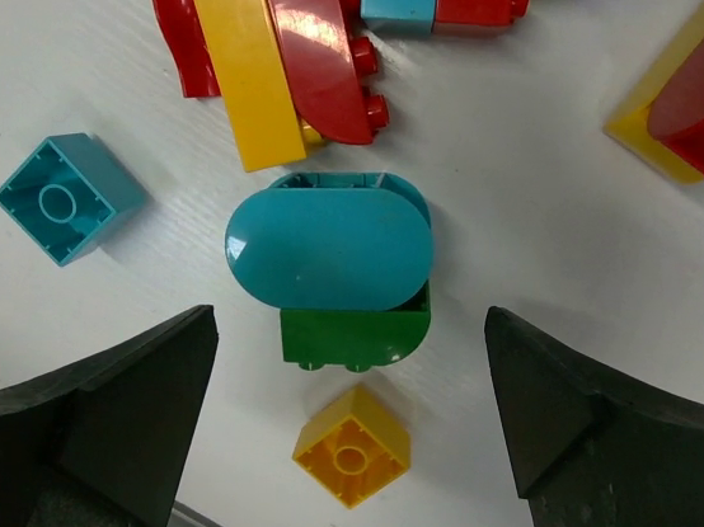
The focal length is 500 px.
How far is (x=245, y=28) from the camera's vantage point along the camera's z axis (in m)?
0.132

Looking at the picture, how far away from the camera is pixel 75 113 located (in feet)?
0.581

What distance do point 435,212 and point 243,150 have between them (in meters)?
0.068

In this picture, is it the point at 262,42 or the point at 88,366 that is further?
the point at 262,42

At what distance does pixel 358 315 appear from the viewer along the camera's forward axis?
156mm

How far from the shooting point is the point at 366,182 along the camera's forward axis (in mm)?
168

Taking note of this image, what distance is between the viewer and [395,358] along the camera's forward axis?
16.1cm

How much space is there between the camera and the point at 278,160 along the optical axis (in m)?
0.143

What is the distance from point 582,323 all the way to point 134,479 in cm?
15.1

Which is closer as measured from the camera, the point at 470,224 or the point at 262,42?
the point at 262,42

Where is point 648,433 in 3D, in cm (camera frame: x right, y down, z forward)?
(3.8, 2.2, 6.2)

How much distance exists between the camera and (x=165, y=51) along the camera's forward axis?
0.166 m

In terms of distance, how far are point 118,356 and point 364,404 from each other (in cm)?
10.7

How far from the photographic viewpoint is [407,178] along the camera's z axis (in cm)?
17.0

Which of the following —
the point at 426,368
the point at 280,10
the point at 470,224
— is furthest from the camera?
the point at 426,368

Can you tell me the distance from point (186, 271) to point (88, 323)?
5.1 cm

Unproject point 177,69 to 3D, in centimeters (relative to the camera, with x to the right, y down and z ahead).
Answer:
(-5.5, -6.2, 15.8)
